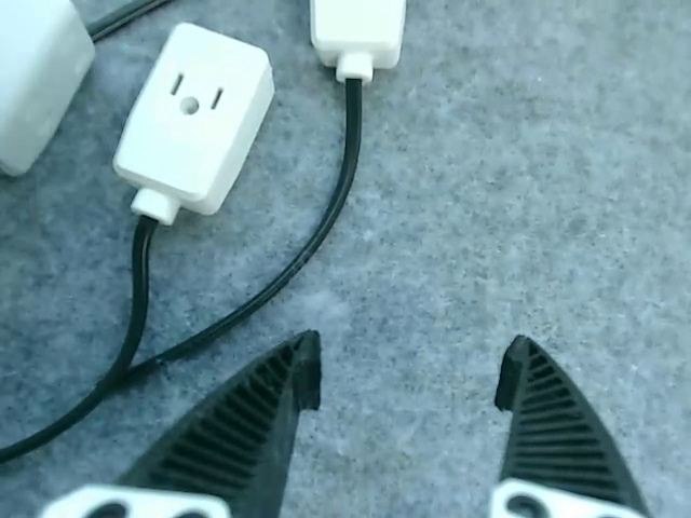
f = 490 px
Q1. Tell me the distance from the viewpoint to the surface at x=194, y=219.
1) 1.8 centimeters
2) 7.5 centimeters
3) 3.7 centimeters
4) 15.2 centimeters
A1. 4

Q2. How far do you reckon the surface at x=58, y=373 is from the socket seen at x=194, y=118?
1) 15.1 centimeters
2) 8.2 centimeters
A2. 2

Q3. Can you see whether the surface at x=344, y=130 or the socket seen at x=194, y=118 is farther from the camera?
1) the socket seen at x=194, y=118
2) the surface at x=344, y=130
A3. 2

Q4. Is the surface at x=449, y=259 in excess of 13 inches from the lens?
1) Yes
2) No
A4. 2

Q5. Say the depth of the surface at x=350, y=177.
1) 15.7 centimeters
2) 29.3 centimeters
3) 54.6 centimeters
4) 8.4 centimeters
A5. 1

